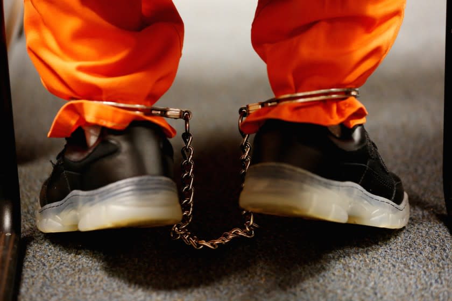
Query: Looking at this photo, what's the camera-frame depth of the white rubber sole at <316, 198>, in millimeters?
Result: around 723 mm
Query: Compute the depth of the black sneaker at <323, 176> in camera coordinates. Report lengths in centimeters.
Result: around 74.2 cm
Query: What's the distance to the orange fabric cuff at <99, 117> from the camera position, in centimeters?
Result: around 73.1 cm
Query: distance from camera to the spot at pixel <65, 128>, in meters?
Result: around 0.752 m
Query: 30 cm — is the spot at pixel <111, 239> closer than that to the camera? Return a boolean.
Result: false
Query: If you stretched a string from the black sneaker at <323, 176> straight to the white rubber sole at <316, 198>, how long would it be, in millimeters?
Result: around 31 mm
